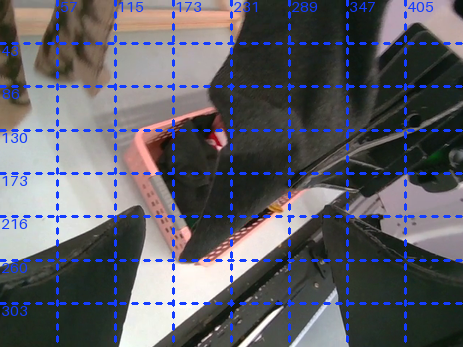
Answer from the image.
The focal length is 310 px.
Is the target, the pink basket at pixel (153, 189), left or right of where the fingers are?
Left
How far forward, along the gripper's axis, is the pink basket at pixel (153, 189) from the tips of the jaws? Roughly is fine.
~183 mm
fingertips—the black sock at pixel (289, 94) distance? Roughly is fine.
~68 mm
